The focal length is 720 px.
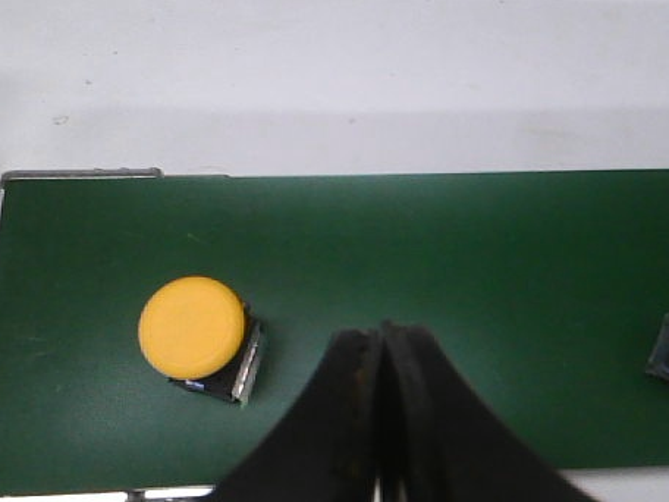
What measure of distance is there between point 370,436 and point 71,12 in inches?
18.17

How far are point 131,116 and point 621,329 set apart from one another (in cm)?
30.9

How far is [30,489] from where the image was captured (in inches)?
12.74

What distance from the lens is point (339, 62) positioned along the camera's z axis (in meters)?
0.463

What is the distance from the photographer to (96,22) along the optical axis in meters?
0.473

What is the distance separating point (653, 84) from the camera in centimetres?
45.5

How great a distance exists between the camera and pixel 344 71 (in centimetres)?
46.1

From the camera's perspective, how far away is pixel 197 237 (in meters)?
0.358

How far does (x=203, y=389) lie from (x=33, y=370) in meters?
0.082

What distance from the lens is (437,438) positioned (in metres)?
0.081

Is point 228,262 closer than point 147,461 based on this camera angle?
No

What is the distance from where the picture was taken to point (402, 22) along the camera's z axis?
473 millimetres

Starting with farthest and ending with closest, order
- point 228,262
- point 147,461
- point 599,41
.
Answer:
point 599,41 → point 228,262 → point 147,461

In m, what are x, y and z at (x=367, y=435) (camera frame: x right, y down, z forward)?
(0.004, 0.022, 0.086)

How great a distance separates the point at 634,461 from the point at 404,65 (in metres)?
0.271

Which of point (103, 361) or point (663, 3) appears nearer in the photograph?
point (103, 361)

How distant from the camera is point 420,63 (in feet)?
1.517

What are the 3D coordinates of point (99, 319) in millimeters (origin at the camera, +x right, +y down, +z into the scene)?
(-109, 31, 346)

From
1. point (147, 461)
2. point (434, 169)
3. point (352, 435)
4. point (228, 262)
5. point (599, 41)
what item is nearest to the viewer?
point (352, 435)

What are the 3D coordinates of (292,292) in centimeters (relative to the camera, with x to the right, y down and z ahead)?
(-2.0, 2.0, 34.9)

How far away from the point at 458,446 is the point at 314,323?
0.267 m

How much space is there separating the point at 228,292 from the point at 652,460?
0.202 meters

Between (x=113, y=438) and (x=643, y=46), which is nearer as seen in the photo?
(x=113, y=438)
